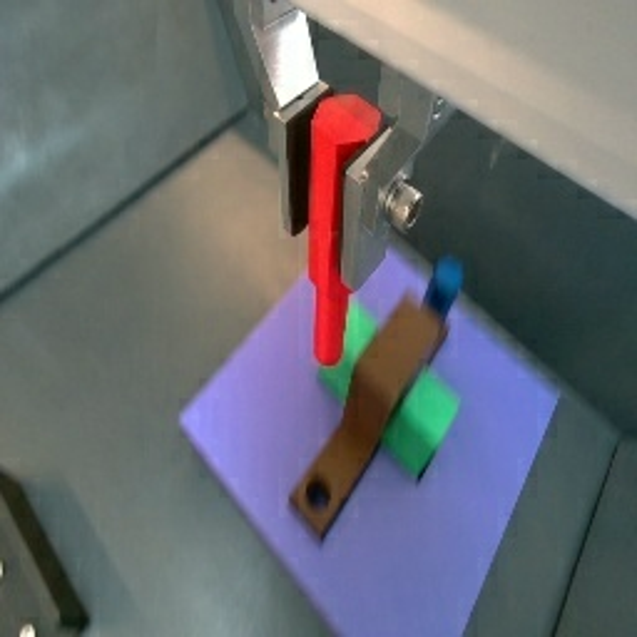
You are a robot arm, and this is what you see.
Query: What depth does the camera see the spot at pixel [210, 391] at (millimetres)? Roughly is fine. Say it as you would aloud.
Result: three hundred twenty millimetres
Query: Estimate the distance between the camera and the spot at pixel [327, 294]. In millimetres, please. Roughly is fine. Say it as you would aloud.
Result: one hundred sixty-two millimetres
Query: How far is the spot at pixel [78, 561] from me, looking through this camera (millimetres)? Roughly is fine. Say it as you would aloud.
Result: three hundred eleven millimetres
